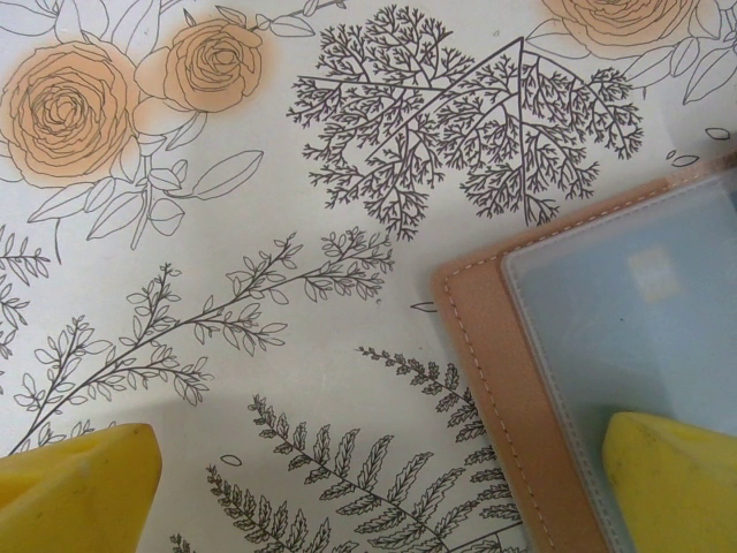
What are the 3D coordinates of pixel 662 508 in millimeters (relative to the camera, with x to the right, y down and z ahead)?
(50, 40, 76)

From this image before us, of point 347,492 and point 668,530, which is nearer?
point 668,530

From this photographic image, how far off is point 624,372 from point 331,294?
7.1cm

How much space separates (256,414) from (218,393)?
0.42 inches

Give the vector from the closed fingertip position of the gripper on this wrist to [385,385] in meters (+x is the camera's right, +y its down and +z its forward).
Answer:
(0.001, -0.009, 0.013)

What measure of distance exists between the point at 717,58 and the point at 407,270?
9.2 centimetres

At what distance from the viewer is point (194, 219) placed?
114 mm

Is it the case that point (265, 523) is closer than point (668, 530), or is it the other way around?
point (668, 530)

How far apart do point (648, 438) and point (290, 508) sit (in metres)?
0.08

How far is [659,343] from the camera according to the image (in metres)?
0.10

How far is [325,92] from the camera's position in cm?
11.5

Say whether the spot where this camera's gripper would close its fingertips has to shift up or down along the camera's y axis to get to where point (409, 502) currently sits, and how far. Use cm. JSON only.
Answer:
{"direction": "down", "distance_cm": 1.8}

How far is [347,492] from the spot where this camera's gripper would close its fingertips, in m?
0.02

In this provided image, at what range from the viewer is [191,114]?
117mm

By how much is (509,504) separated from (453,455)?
16 millimetres

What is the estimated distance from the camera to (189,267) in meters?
0.11

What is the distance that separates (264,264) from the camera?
11.1cm

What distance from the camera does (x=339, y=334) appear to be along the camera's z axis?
10.8 cm

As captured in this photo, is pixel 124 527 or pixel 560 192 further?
pixel 560 192

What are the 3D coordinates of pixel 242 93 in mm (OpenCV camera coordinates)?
(-34, -48, 116)

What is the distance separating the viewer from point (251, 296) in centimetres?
11.1

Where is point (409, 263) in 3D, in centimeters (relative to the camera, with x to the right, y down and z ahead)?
(0.9, -0.3, 10.9)

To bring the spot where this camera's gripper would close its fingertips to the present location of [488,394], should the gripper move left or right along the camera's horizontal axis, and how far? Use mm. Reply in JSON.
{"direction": "right", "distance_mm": 25}

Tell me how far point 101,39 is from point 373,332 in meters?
0.11

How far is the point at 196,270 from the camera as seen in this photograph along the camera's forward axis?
11.2 centimetres
